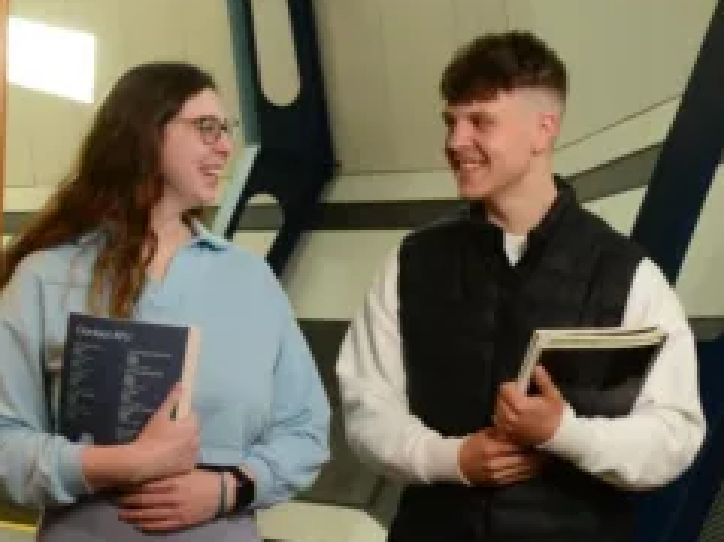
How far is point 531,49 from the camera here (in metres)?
3.07

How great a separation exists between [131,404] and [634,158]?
404cm

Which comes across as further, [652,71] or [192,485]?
[652,71]

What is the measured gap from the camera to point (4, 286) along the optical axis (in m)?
2.93

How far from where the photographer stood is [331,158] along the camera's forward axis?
33.3 ft

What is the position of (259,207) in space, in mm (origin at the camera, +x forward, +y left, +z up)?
(10521, 557, 343)

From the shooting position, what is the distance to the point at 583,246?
3041 millimetres

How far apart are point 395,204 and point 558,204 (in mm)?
6557

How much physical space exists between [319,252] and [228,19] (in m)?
1.39

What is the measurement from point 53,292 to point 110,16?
8485 mm

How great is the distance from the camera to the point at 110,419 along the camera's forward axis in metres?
2.73

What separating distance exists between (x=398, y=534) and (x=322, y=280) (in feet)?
22.4

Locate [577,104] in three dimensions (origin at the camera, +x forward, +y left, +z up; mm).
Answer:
(7239, -786, 610)

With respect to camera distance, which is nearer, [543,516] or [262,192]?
[543,516]

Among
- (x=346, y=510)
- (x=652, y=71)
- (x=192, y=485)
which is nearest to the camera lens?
(x=192, y=485)

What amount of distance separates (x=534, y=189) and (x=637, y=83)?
3.55 meters

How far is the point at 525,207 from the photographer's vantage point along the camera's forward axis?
3.07 meters

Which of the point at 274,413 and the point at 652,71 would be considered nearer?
the point at 274,413

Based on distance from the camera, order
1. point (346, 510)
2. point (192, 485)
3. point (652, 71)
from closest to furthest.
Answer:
point (192, 485), point (652, 71), point (346, 510)

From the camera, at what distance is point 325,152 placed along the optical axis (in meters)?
10.1

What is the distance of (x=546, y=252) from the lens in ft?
9.93

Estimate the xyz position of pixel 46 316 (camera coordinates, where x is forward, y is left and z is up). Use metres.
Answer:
(2.82, 0.46, -0.07)

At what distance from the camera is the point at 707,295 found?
4.85 meters
